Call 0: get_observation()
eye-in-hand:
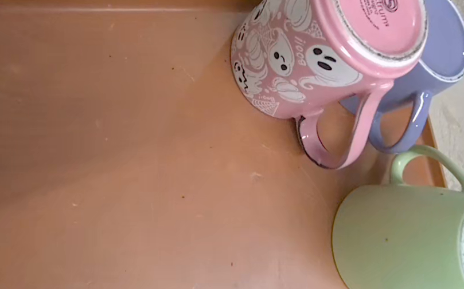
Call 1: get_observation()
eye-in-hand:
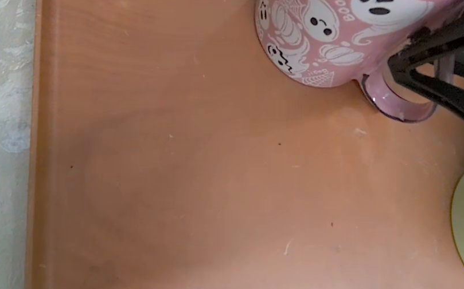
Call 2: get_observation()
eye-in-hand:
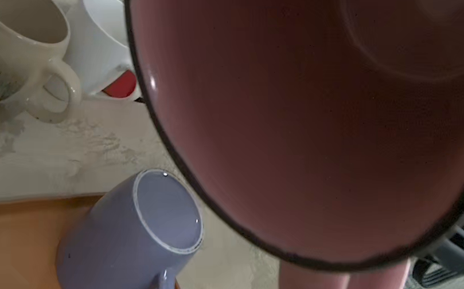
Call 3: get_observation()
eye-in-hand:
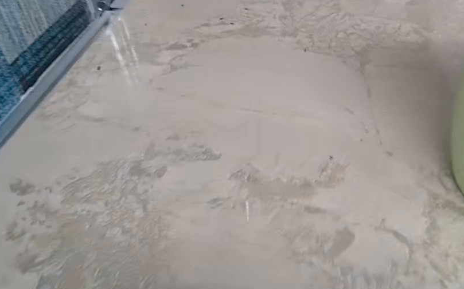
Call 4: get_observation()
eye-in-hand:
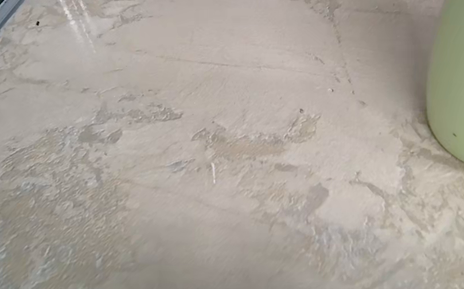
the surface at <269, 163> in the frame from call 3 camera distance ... 10.0 inches
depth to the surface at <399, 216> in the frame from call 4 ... 7.4 inches
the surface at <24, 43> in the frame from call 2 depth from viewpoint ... 12.3 inches
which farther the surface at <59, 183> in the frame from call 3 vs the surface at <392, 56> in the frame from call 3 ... the surface at <392, 56> in the frame from call 3
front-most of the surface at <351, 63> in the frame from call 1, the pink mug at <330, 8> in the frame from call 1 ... the pink mug at <330, 8> in the frame from call 1
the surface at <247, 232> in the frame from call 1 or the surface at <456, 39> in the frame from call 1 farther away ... the surface at <247, 232> in the frame from call 1
